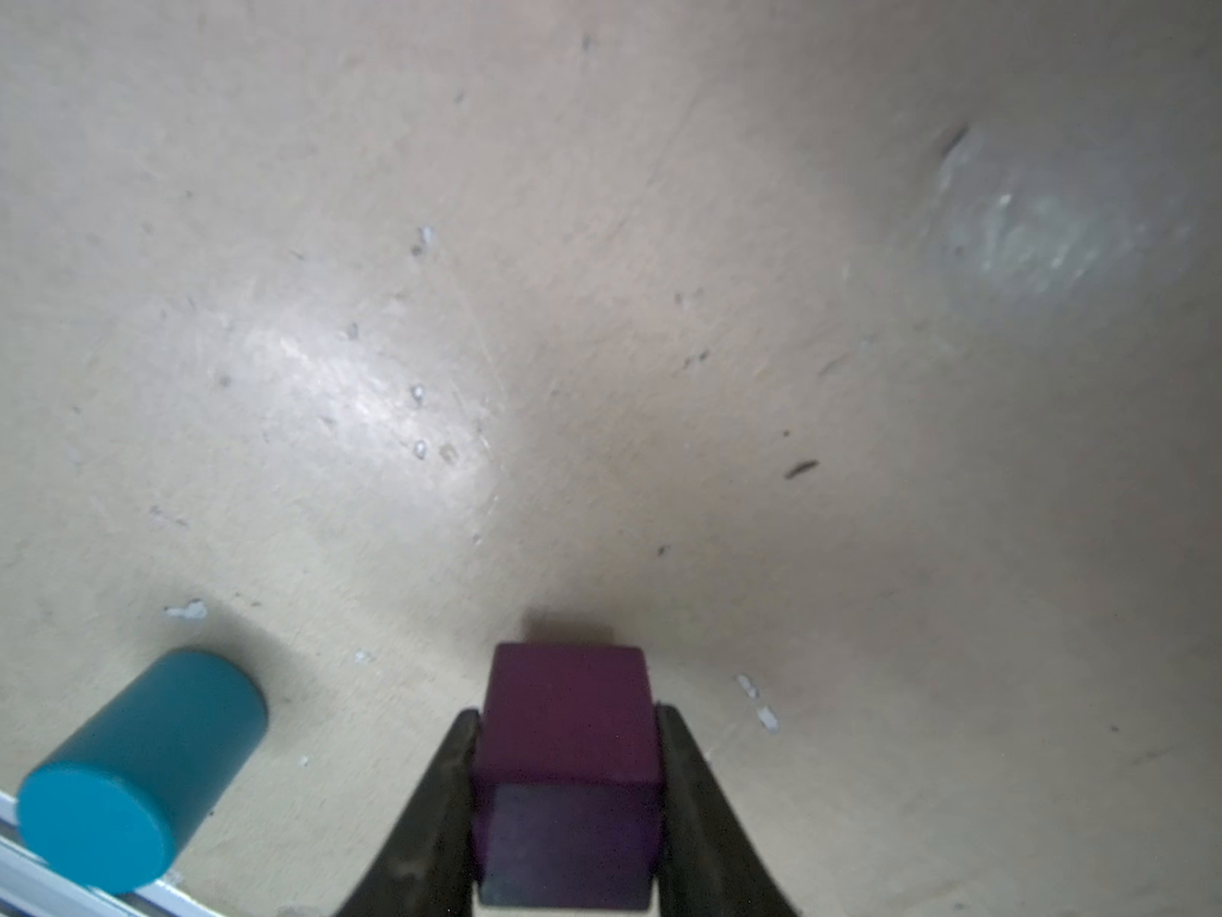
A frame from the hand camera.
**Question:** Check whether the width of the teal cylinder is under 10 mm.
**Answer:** no

